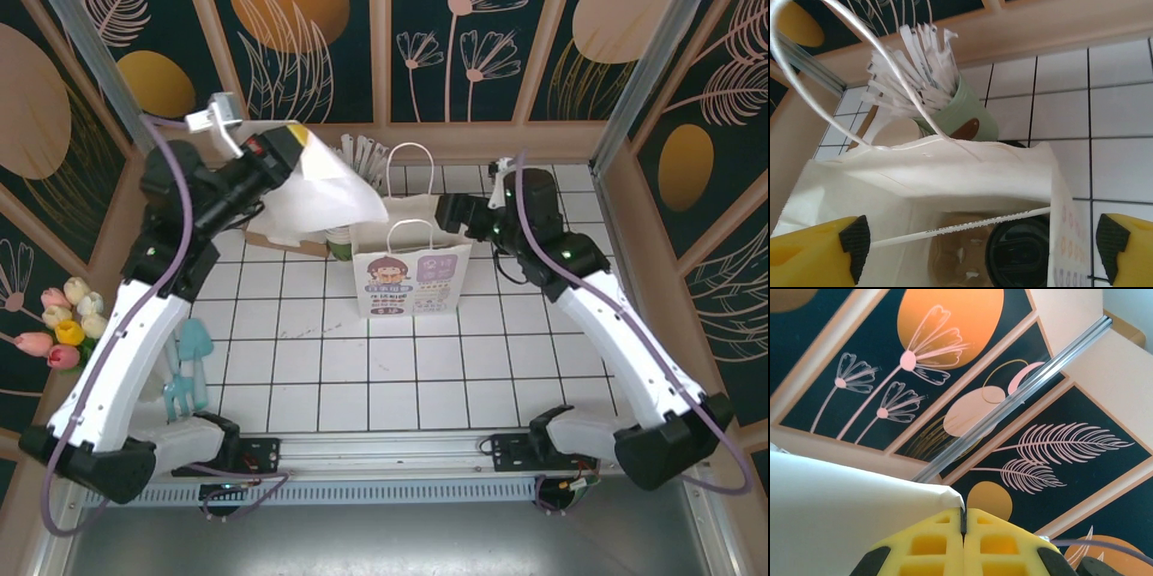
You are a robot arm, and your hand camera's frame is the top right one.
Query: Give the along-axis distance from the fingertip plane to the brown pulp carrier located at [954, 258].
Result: Something like 19.9 cm.
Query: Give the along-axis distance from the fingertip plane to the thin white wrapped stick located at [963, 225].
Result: Something like 12.5 cm.
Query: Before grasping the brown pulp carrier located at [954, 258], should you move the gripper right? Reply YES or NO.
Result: NO
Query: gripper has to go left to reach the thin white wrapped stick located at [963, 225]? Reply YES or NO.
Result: YES
